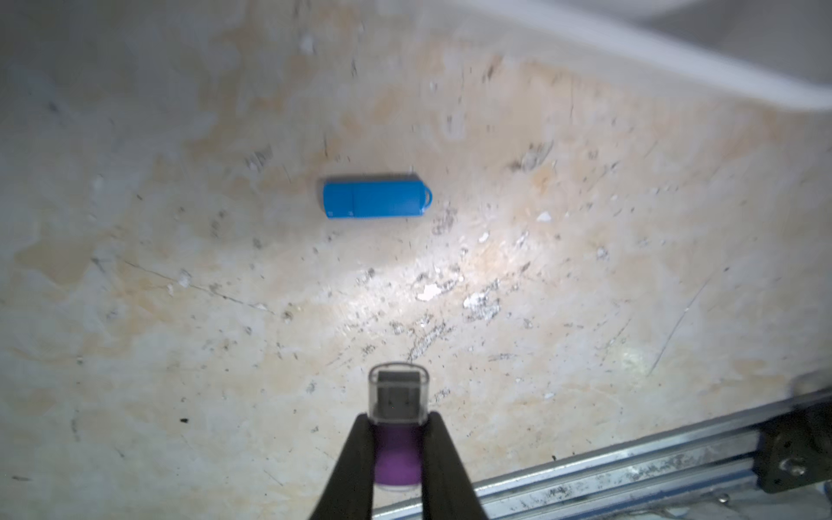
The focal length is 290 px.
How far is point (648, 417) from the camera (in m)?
0.218
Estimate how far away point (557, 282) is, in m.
0.175
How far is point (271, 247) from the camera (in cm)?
15.7
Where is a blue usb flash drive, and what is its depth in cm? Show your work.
Position in the image: (362, 199)
Edge pixels: (323, 200), (432, 198)
Size in pixels = sqrt((432 - 323)^2 + (200 - 198)^2) = 109 px
True size: about 5.4 cm
Depth = focal length * true size / size in pixels = 290 * 5.4 / 109 = 14.4 cm
